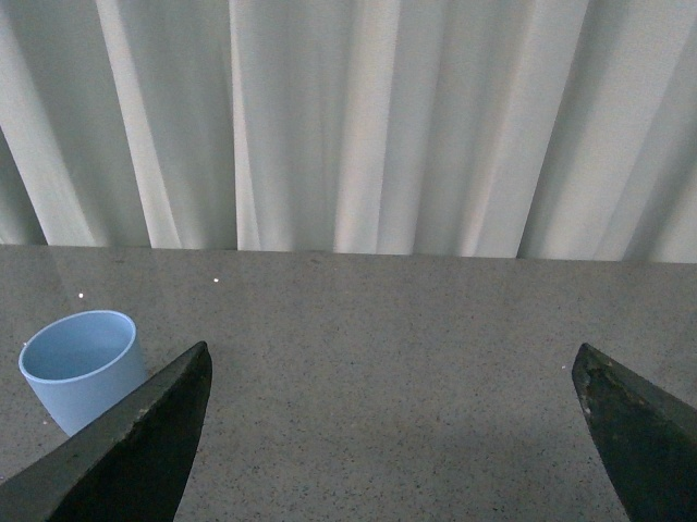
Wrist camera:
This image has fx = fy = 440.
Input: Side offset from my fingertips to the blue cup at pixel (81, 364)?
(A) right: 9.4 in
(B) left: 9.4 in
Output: B
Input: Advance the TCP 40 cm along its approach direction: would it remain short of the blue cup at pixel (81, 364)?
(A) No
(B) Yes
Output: A
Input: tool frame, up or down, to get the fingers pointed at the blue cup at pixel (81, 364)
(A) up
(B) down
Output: B
